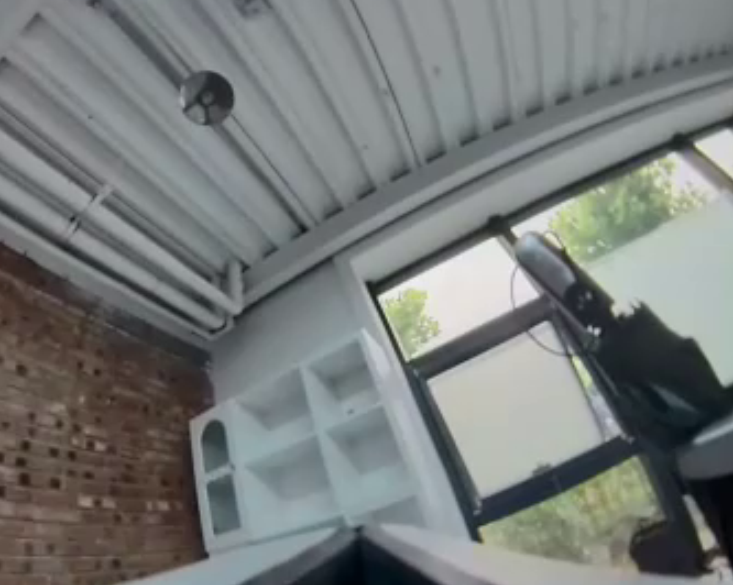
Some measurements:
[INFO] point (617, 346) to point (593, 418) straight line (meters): 1.6
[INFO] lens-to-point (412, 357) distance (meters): 1.8
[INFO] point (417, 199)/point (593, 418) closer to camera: point (593, 418)
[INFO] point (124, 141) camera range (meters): 1.2
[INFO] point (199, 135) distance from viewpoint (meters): 1.4
